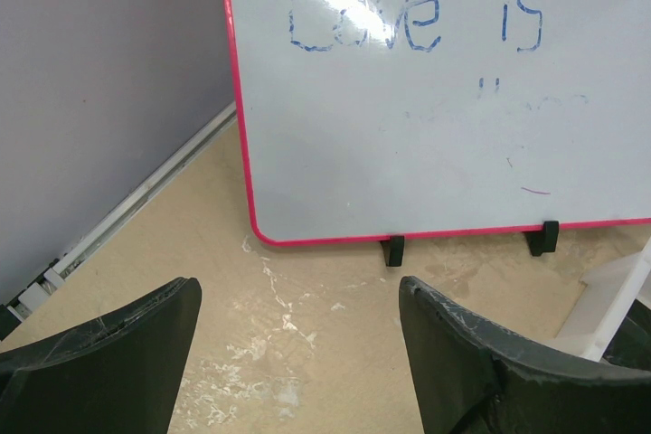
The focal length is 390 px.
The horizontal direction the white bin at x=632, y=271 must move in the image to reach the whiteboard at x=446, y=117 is left.
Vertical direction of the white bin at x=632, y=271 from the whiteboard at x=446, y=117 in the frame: down
